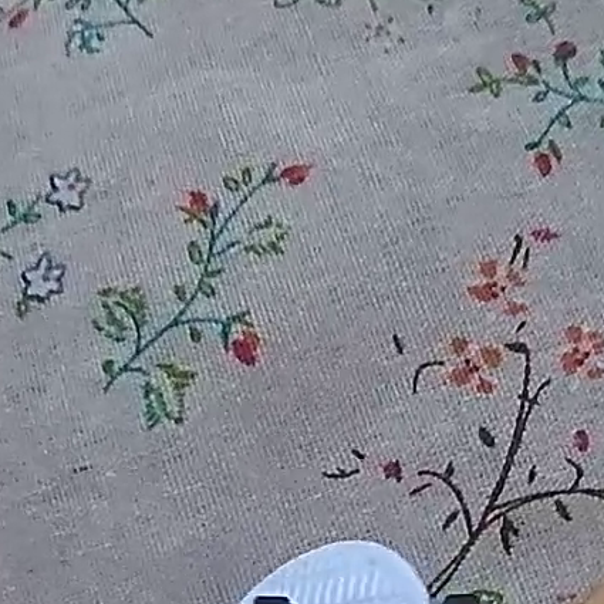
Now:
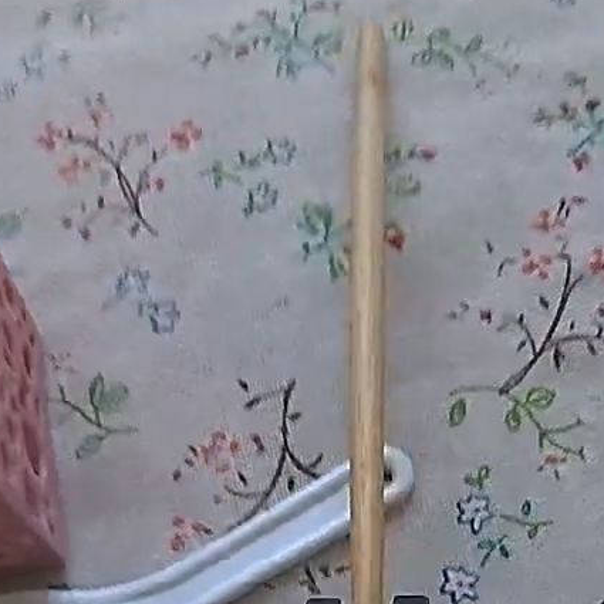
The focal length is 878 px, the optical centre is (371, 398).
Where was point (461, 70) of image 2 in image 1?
[352, 7]
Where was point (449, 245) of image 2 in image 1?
[333, 343]
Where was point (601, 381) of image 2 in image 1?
[577, 566]
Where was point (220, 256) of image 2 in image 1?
out of view
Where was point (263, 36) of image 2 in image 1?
out of view
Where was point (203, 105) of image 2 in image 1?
out of view
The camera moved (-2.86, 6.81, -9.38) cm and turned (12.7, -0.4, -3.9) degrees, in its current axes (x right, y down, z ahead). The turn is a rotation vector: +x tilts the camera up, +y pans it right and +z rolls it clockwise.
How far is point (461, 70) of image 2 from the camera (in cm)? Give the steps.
In image 1: (352, 7)
Lens distortion: too large to triangulate
Depth by eye ≈ 28.0 cm
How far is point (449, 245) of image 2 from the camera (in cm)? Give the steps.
In image 1: (333, 343)
Lens distortion: small
With the camera's turn undone = (333, 343) rotated by (-12.7, 0.4, 3.9) degrees = (336, 536)
Disparity in y = 536 - 245 = 291 px
Pixels from centre = 536 - 398 = 138 px
Depth = (focal length · move down - pixels from centre · move ahead) / disparity = (878 · 6.81 - 138 · (-9.38)) / 291 = (5979.18 - (-1294.44)) / 291 = 7273.62 / 291 = 25.0 cm
